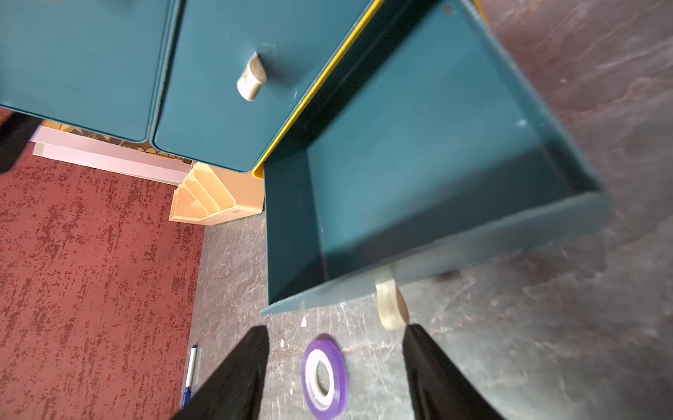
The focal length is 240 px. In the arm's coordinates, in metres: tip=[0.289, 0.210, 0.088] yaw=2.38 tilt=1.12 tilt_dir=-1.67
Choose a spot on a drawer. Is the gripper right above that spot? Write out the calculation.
Drawer: pixel (433, 172)
Spot straight below the gripper: (395, 330)
Error right in the picture: about 0.013 m
Error up in the picture: about 0.087 m
Picture right, in the arm's axes = (cos(yaw), sin(yaw)) = (cos(2.38), sin(2.38)) = (-0.724, 0.690)
Picture up, in the arm's axes = (-sin(yaw), cos(yaw)) = (-0.690, -0.724)
Move = error right * picture right + error up * picture up = 0.013 * (-0.724, 0.690) + 0.087 * (-0.690, -0.724) = (-0.069, -0.054) m
New position = tip + move = (0.289, 0.210) + (-0.069, -0.054) = (0.220, 0.156) m
Distance to move = sqrt((-0.069)^2 + (-0.054)^2) = 0.088 m
Lined up (within 0.02 m)? 0.088 >= 0.02, so no
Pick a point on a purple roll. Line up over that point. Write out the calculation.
Purple roll: pixel (326, 404)
Spot straight below the gripper: (395, 330)
Error right in the picture: about -0.099 m
Error up in the picture: about -0.064 m
Picture right, in the arm's axes = (cos(yaw), sin(yaw)) = (cos(2.38), sin(2.38)) = (-0.724, 0.690)
Picture up, in the arm's axes = (-sin(yaw), cos(yaw)) = (-0.690, -0.724)
Move = error right * picture right + error up * picture up = -0.099 * (-0.724, 0.690) + (-0.064) * (-0.690, -0.724) = (0.116, -0.022) m
New position = tip + move = (0.289, 0.210) + (0.116, -0.022) = (0.405, 0.188) m
Distance to move = sqrt(0.116^2 + (-0.022)^2) = 0.118 m
Already lined up (within 0.02 m)? 0.118 >= 0.02, so no
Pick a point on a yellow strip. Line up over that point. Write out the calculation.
Yellow strip: pixel (258, 171)
Spot straight below the gripper: (395, 330)
Error right in the picture: about -0.117 m
Error up in the picture: about 0.116 m
Picture right, in the arm's axes = (cos(yaw), sin(yaw)) = (cos(2.38), sin(2.38)) = (-0.724, 0.690)
Picture up, in the arm's axes = (-sin(yaw), cos(yaw)) = (-0.690, -0.724)
Move = error right * picture right + error up * picture up = -0.117 * (-0.724, 0.690) + 0.116 * (-0.690, -0.724) = (0.005, -0.165) m
New position = tip + move = (0.289, 0.210) + (0.005, -0.165) = (0.294, 0.045) m
Distance to move = sqrt(0.005^2 + (-0.165)^2) = 0.165 m
Already lined up (within 0.02 m)? 0.165 >= 0.02, so no
